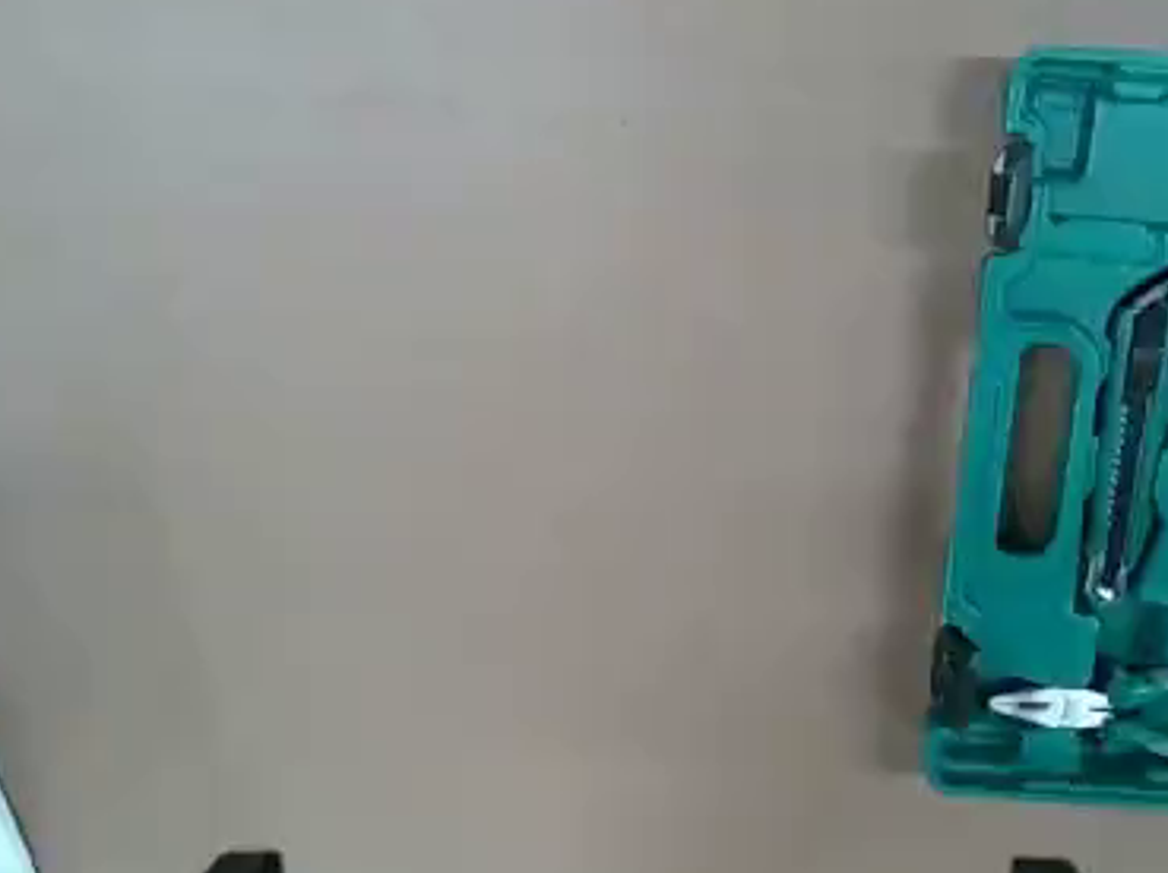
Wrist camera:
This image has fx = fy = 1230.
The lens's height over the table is 58.6 centimeters.
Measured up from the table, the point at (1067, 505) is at 2.7 centimeters.
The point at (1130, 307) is 2.4 centimeters above the table.
